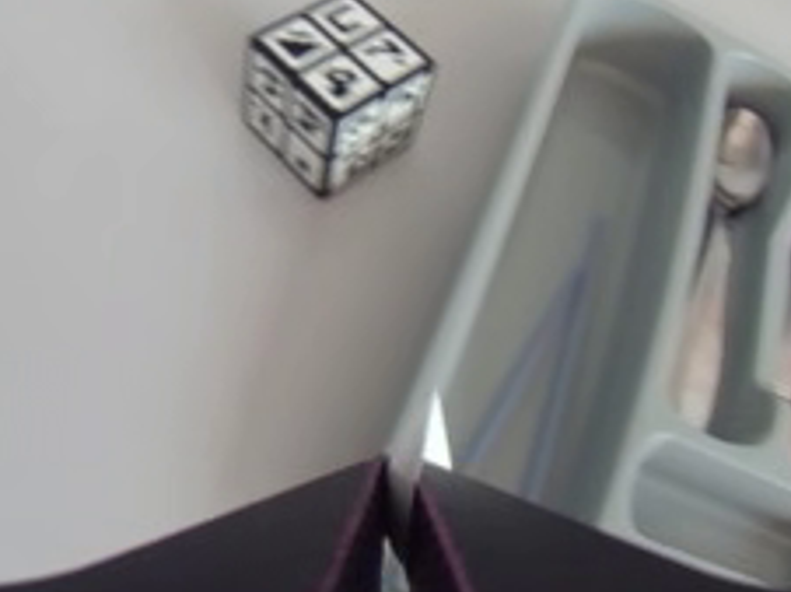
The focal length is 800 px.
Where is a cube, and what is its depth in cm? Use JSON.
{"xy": [341, 75], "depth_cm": 33.5}
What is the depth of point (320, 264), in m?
0.357
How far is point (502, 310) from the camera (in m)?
0.363
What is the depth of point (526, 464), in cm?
32.8
